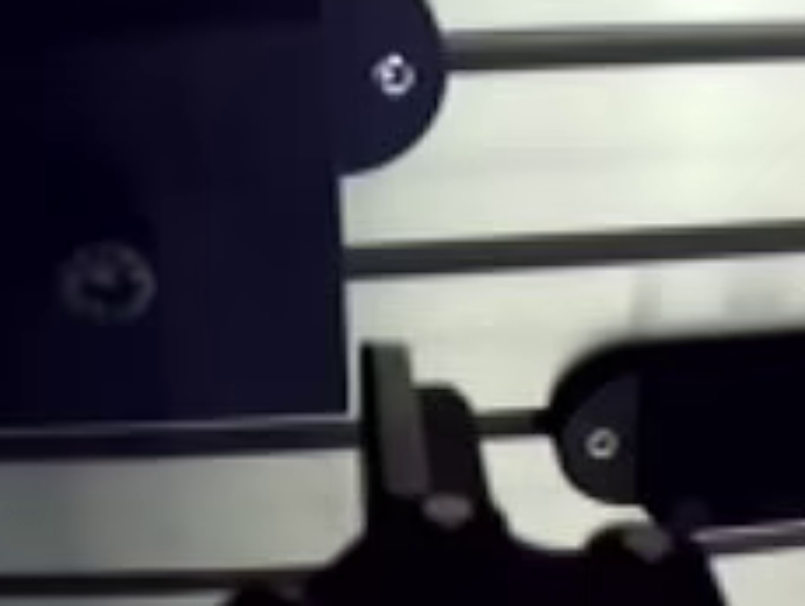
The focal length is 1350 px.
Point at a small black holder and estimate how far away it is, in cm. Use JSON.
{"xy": [141, 75], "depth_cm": 20.0}
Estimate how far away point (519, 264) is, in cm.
30.5
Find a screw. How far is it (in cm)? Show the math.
Location: (110, 285)
Edge pixels: (61, 283), (155, 283)
Size in pixels = 155 - 61 = 94 px
Physical size ≈ 1.5 cm
Depth = focal length · physical size / size in pixels = 1350 · 1.5 / 94 = 21.5 cm
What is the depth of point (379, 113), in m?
0.27
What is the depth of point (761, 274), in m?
0.31
